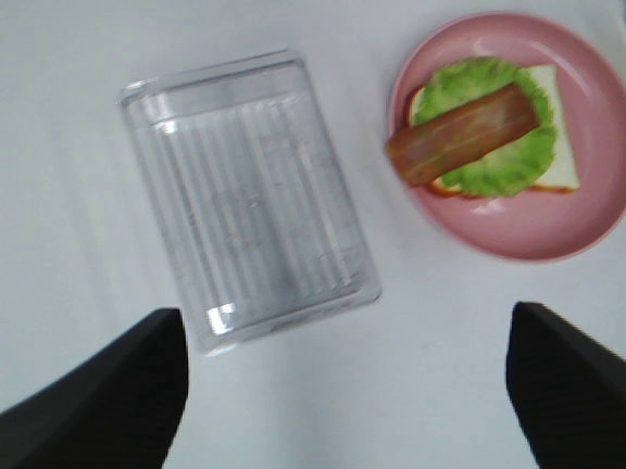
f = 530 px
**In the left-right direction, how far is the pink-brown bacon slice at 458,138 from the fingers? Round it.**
9 centimeters right, roughly.

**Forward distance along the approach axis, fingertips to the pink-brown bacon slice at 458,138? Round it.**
Roughly 30 centimeters.

